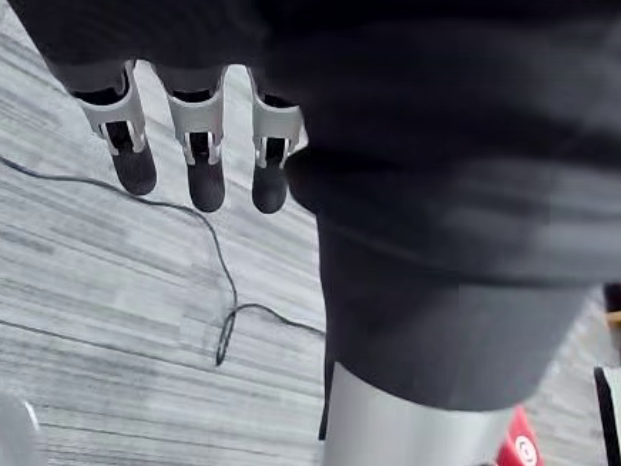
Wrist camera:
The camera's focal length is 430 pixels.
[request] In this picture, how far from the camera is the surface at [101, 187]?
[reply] 63.9cm
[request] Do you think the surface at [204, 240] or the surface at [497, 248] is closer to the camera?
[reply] The surface at [497, 248]
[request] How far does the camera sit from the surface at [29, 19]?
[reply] 8.1cm
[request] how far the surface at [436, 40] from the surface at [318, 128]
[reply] 2.1cm
